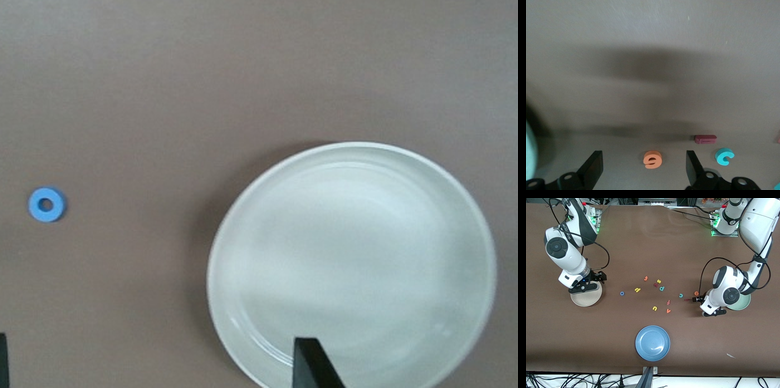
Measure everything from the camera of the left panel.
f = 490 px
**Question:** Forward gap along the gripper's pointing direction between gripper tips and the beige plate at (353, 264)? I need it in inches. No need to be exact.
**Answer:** Approximately 8 in.

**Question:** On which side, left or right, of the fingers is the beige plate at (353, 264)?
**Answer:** Right.

